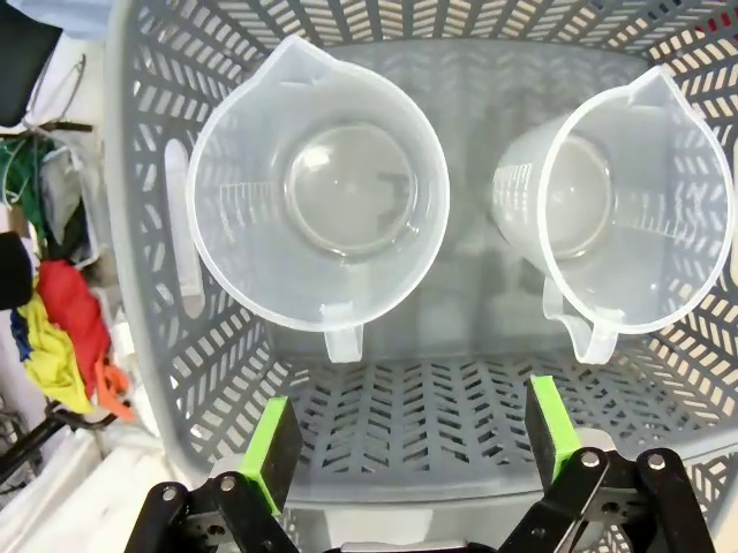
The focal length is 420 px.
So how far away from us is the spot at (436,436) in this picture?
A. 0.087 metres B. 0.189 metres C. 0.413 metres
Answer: B. 0.189 metres
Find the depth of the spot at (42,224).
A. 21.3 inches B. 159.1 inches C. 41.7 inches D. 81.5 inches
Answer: C. 41.7 inches
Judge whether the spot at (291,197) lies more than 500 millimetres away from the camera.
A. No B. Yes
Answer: A. No
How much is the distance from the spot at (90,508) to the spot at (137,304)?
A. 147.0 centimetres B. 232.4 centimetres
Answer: A. 147.0 centimetres
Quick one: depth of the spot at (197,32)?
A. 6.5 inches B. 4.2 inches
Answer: A. 6.5 inches
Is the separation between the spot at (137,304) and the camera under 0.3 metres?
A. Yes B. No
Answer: A. Yes
